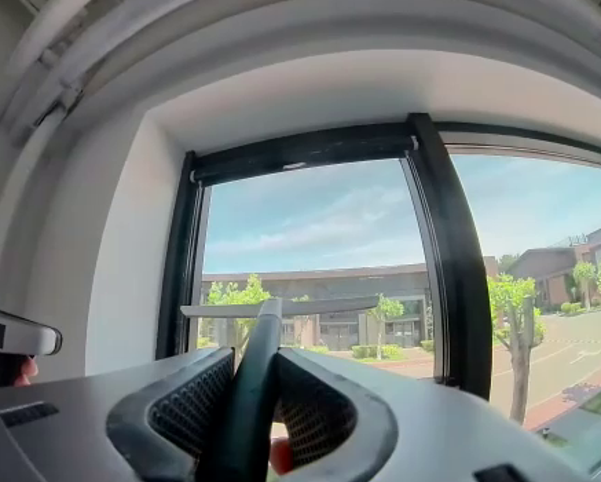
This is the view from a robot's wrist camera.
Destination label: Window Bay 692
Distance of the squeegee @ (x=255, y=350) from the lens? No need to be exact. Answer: ~106 millimeters
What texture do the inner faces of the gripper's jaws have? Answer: A dark, bumpy grid-like texture
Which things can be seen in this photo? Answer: A gripper holding a squeegee, a black-framed window, white walls, pipes overhead, and trees, buildings and a road outside.
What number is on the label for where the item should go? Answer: The destination is Window Bay 692.
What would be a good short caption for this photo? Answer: A gripper holds a T-shaped squeegee up in front of a large window on a sunny day.
